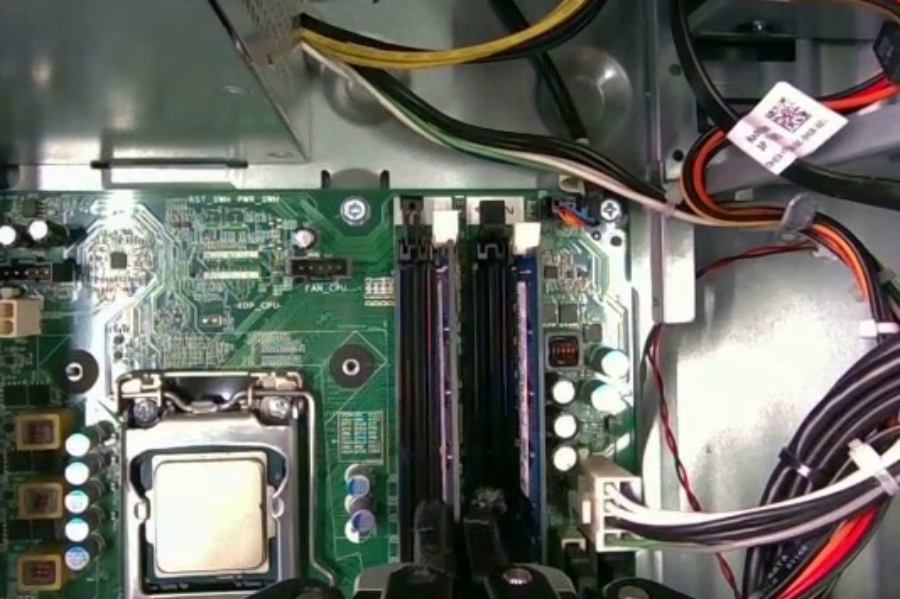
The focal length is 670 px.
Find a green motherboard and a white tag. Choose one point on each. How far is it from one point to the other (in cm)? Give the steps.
Green motherboard: at (147, 405), depth ≈ 18.1 cm
White tag: at (789, 125), depth ≈ 12.0 cm
Offset in the image plane ≈ 15.5 cm
Depth offset = 18.1 − 12.0 = 6.1 cm
Total distance = √(offset in the image plane² + depth offset²) = √(15.5² + 6.1²) = 16.7 cm
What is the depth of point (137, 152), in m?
0.179
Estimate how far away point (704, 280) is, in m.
0.210
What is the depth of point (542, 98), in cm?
20.4
